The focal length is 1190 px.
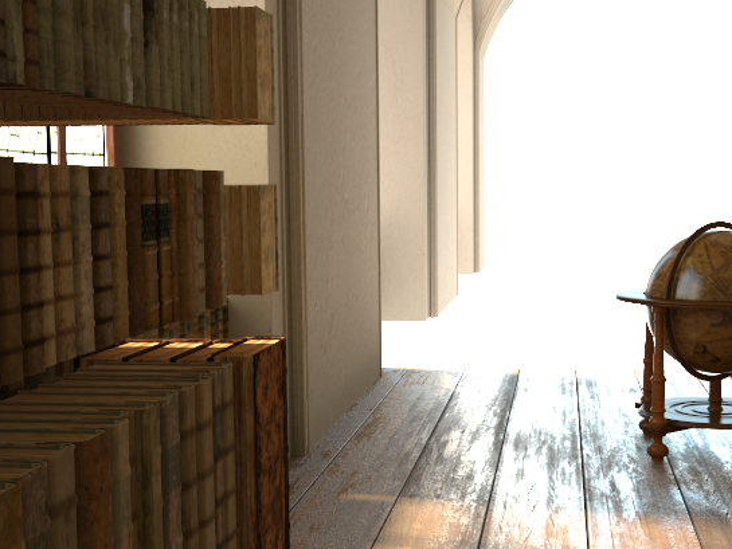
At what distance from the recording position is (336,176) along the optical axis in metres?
8.52

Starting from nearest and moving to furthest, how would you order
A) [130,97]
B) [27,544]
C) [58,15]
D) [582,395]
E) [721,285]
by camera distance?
[27,544] → [58,15] → [130,97] → [721,285] → [582,395]

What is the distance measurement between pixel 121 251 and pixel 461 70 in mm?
20742

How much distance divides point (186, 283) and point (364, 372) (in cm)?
742

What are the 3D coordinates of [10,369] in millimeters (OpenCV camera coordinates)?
(-473, 128, 1616)

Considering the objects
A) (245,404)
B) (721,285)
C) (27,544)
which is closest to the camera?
(27,544)

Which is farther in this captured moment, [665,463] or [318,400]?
[318,400]

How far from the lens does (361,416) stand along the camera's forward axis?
8.70 meters

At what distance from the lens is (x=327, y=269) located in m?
8.18

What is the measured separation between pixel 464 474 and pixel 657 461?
4.02ft

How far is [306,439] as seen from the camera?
7.54 meters

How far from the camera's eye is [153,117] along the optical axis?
2735 mm

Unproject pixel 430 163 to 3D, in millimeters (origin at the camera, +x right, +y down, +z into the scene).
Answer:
(819, -1409, 15076)

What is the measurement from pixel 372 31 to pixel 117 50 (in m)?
8.12

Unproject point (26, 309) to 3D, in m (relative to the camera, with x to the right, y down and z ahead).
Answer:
(-0.47, 0.05, 1.67)

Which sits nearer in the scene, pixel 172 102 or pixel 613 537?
pixel 172 102

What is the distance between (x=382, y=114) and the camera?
48.3 ft

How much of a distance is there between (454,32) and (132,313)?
1617 cm

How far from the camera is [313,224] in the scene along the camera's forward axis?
305 inches

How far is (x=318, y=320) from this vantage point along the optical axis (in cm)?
791

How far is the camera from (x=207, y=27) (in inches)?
112

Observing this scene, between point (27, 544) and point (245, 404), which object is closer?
point (27, 544)

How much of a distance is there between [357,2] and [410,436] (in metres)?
3.56
